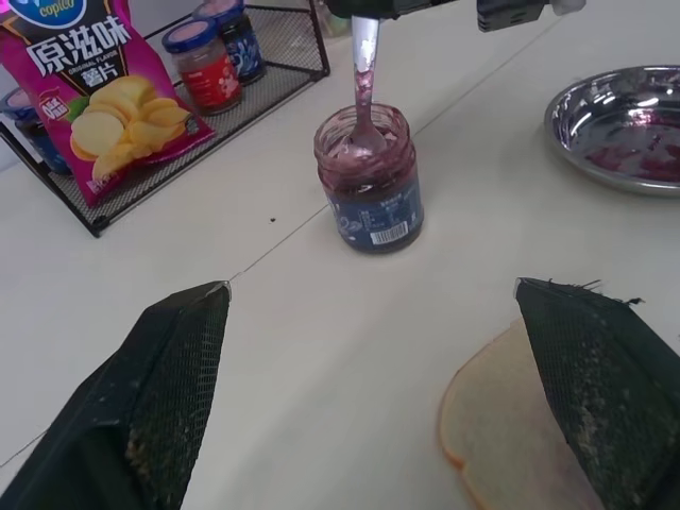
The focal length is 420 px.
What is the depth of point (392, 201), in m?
0.246
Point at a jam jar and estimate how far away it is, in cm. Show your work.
Location: (372, 190)
Edge pixels: (322, 185), (417, 172)
Apparent size = √((417 - 322)² + (185 - 172)²) = 96 px
True size ≈ 5.6 cm
Depth = focal length × true size / apparent size = 420 × 5.6 / 96 = 24.5 cm
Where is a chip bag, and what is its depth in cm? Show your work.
Location: (98, 85)
Edge pixels: (37, 110), (146, 43)
Apparent size = √((146 - 37)² + (110 - 43)²) = 128 px
True size ≈ 10.3 cm
Depth = focal length × true size / apparent size = 420 × 10.3 / 128 = 33.8 cm
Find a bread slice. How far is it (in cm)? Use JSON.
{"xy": [502, 436], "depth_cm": 18.2}
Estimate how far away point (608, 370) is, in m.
0.068
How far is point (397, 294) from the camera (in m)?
0.255
